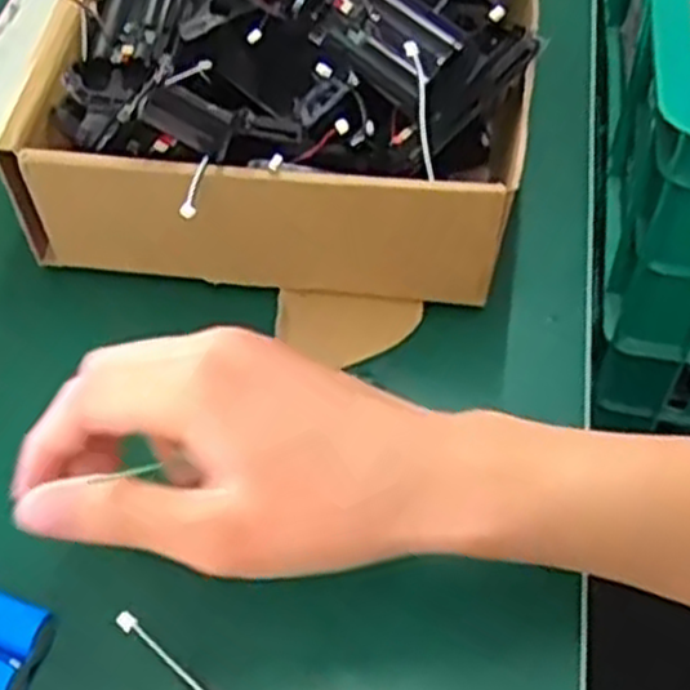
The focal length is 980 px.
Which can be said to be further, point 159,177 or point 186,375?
point 159,177

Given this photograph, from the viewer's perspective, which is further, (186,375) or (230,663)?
(230,663)

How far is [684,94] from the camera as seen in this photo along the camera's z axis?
0.422 metres

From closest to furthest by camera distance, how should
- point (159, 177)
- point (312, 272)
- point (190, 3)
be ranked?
point (159, 177)
point (312, 272)
point (190, 3)

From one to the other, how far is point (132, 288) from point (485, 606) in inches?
8.14

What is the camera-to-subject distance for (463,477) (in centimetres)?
30.5

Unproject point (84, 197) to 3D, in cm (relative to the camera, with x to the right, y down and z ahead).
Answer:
(-10.8, -6.1, 40.2)

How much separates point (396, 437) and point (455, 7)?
9.12 inches

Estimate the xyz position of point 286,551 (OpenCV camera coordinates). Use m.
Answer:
(-0.017, 0.061, 0.290)

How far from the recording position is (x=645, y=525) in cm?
31.9

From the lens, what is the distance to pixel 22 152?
38.8cm

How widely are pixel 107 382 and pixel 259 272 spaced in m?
0.143

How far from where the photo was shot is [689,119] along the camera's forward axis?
411 millimetres

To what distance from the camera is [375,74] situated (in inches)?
17.23

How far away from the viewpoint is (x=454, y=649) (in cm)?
34.9

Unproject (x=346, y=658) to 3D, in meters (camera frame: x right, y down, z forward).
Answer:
(0.000, 0.112, 0.349)

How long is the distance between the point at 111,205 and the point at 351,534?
0.619ft

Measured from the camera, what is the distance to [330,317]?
43.5 cm

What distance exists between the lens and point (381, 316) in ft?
1.418

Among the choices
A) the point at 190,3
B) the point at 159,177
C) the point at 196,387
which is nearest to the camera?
the point at 196,387

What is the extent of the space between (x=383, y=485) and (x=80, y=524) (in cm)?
9.3

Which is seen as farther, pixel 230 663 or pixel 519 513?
pixel 230 663

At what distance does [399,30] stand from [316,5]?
0.159ft
